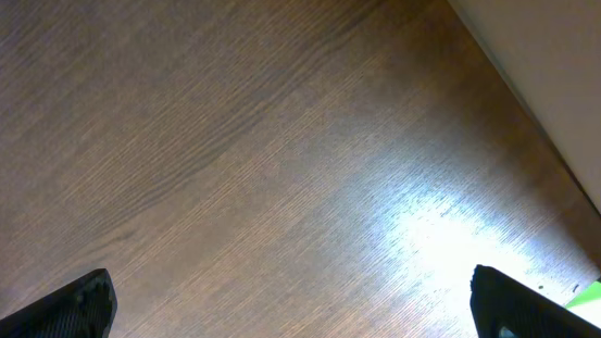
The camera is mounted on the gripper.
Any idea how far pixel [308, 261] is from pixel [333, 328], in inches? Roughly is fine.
3 inches

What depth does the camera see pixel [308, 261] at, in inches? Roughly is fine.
14 inches

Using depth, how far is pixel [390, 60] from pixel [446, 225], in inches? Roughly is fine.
7 inches

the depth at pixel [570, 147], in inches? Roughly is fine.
14 inches

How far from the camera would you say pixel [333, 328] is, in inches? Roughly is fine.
15 inches

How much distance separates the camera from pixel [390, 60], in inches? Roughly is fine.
13 inches

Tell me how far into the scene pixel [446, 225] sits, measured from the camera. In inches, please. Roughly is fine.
15 inches

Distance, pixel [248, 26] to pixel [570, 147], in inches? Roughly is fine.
13 inches

